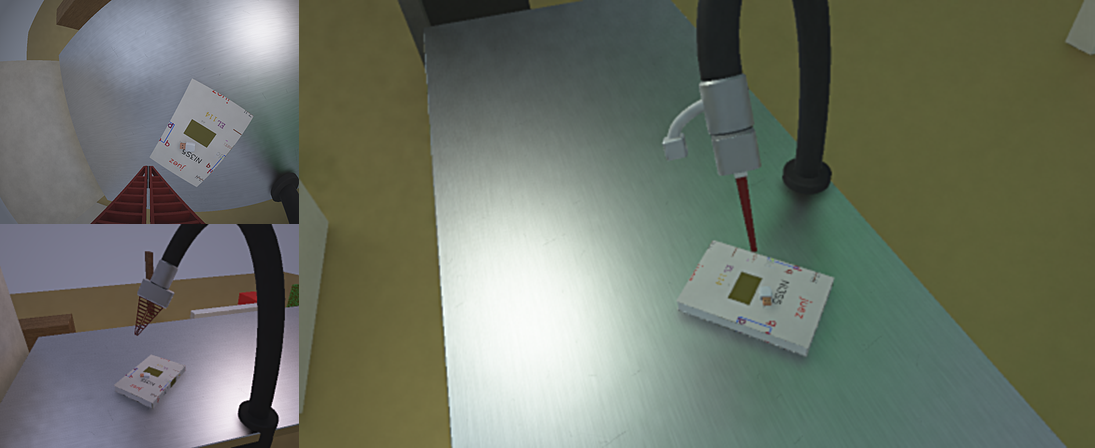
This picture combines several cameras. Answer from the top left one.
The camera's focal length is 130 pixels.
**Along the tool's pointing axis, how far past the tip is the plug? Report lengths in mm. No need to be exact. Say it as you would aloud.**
Ninety-nine millimetres.

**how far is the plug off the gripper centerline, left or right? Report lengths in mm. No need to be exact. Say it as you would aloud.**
Right seventy-seven millimetres.

